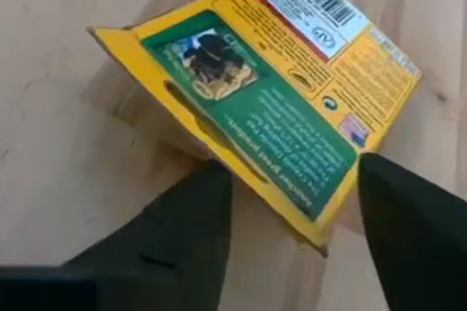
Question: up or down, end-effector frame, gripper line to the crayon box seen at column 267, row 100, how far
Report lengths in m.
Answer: Up: 0.006 m

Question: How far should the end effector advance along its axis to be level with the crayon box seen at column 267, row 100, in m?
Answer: 0.030 m

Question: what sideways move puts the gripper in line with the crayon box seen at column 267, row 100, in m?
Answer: Left: 0.007 m

